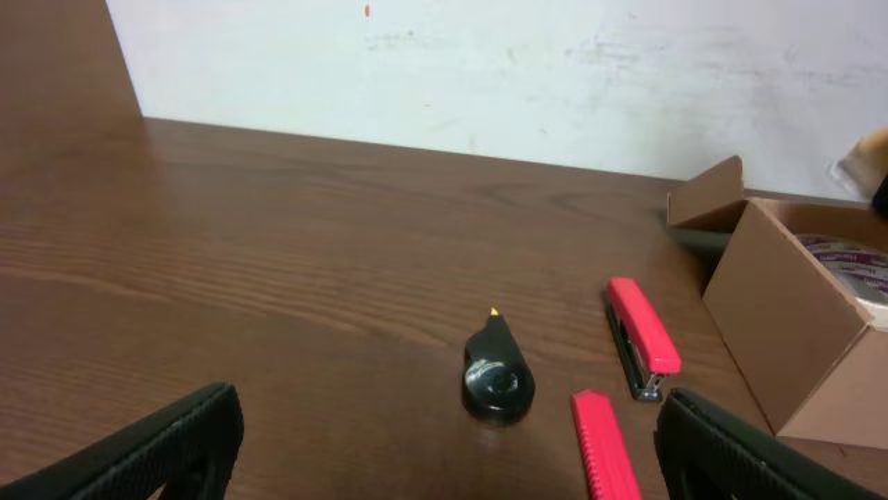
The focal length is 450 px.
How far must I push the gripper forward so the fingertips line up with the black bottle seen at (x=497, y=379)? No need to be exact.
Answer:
~14 cm
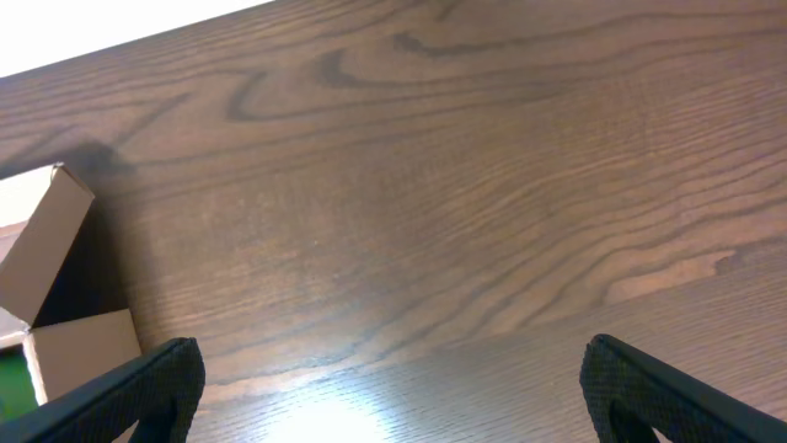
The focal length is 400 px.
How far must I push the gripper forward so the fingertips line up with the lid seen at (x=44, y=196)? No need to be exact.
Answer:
~21 cm
